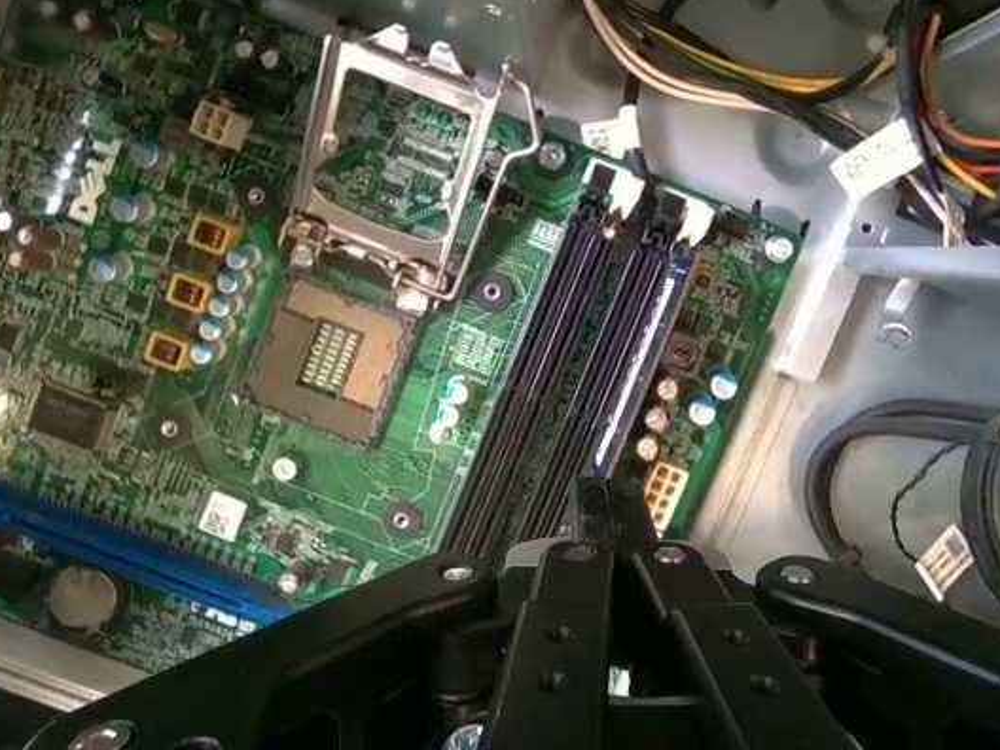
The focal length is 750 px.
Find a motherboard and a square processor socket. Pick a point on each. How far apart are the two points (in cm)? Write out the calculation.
Motherboard: pixel (302, 324), depth: about 22.1 cm
Square processor socket: pixel (332, 357), depth: about 22.3 cm
Gap across the image: about 1.3 cm
Depth gap = 22.3 - 22.1 = 0.2 cm
Total distance = sqrt(gap across the image^2 + depth gap^2) = sqrt(1.3^2 + 0.2^2) = 1.3 cm
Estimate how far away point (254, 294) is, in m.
0.22
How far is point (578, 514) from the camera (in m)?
0.15
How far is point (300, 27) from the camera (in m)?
0.22
